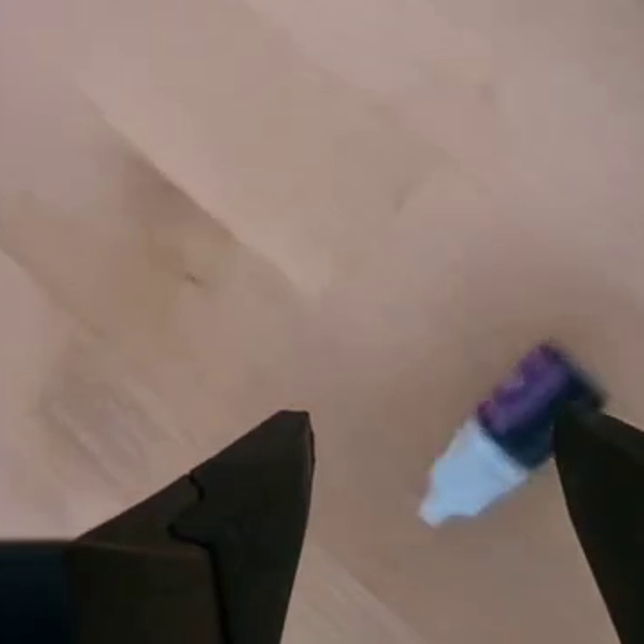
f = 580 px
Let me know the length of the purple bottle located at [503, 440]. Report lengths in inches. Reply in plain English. Best guess, 2.0 inches.
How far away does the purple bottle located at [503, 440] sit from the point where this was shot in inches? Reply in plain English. The camera is 5.0 inches from the purple bottle located at [503, 440].
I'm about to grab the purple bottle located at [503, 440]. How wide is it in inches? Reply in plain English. Maybe 0.7 inches.
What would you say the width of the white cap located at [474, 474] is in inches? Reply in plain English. 0.6 inches or so.
